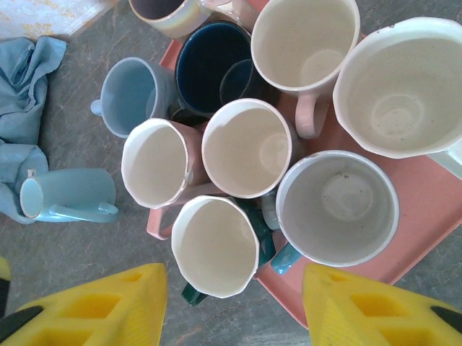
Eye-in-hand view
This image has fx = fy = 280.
### Is 10 centimeters more than the distance from the fingertips to the tray near (426, 216)? Return a boolean.
false

